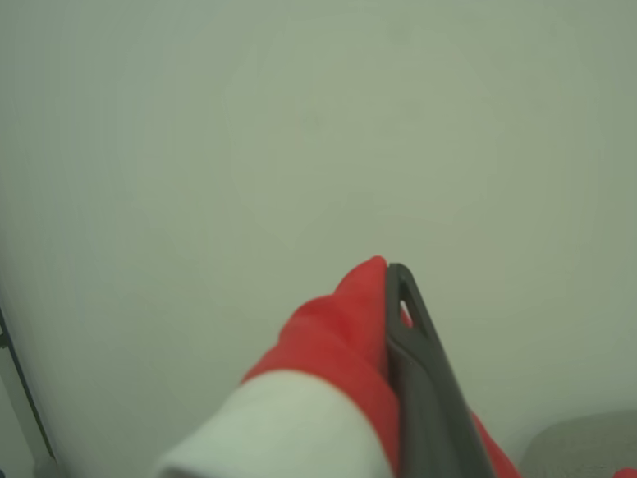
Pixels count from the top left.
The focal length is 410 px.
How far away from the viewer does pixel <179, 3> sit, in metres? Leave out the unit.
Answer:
0.583
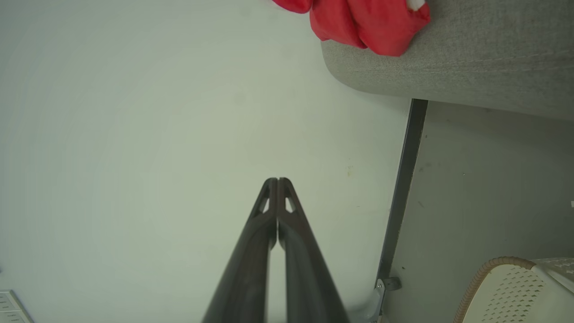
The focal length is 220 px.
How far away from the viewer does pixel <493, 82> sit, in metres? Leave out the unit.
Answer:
0.144
